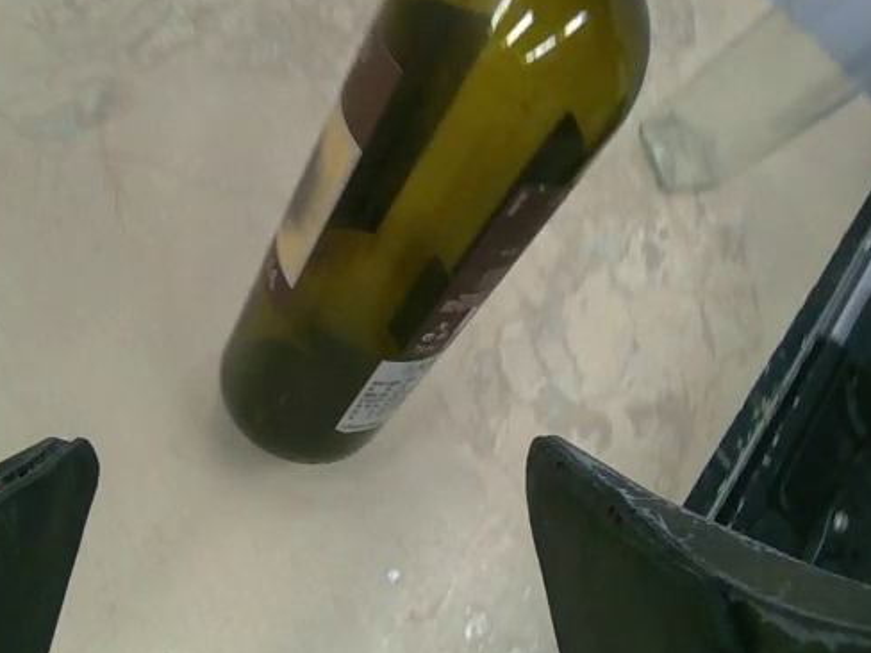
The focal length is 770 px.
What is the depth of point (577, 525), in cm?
11.7
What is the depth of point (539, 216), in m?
0.222
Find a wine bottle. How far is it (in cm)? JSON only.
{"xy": [488, 91], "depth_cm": 18.9}
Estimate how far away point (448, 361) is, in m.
0.388
